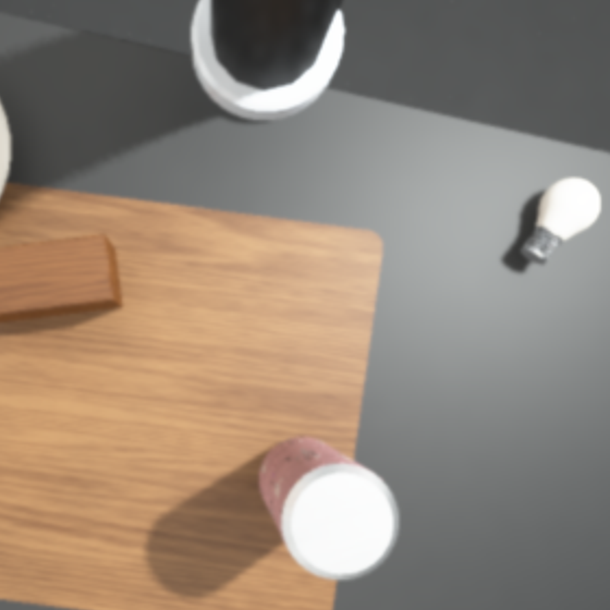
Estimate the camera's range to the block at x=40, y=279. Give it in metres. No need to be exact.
The block at x=40, y=279 sits about 0.40 metres away.

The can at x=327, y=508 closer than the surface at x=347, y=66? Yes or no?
yes

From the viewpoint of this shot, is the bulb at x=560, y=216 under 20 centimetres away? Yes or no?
no

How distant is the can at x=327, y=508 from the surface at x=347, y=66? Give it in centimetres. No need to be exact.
It's about 126 centimetres.

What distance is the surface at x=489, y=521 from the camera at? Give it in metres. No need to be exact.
0.48 metres or so.

